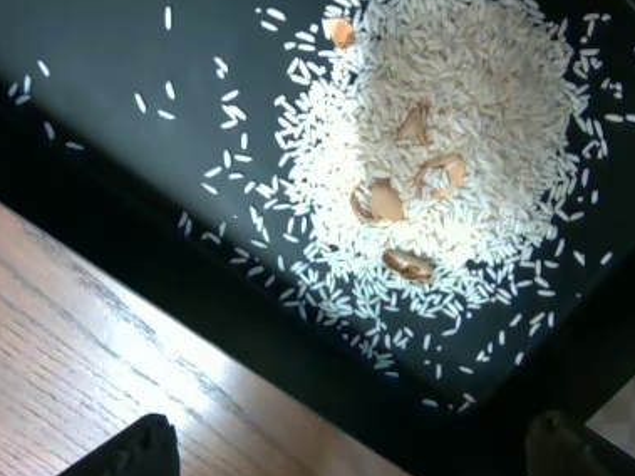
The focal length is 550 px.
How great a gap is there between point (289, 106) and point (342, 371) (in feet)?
0.34

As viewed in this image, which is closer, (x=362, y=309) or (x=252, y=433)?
(x=362, y=309)

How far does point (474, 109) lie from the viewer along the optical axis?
0.19 metres

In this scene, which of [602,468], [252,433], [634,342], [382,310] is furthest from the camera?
[252,433]

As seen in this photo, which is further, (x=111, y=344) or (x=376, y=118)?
(x=111, y=344)

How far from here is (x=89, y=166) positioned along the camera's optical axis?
208 mm

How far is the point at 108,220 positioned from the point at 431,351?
0.14 m

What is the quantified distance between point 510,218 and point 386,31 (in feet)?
0.27

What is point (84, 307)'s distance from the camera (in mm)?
229

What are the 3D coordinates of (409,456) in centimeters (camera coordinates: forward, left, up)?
(20.0, -3.4, -8.2)

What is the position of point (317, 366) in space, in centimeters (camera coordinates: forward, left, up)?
(21.0, 0.0, -5.0)

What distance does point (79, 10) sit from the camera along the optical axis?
0.19m

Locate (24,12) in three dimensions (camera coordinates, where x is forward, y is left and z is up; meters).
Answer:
(0.194, 0.101, 0.078)

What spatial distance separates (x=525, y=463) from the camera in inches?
7.77

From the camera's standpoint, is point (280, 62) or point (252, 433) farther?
point (252, 433)

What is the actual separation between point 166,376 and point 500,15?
0.19 meters

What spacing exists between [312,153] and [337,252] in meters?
0.04

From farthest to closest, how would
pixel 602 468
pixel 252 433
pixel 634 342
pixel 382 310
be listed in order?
pixel 252 433 → pixel 382 310 → pixel 634 342 → pixel 602 468

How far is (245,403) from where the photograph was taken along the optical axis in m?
0.24

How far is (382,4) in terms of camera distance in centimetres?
18.7

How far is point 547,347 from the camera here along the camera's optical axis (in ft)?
0.72

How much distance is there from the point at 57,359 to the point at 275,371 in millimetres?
107

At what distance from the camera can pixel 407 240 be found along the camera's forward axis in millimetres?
208
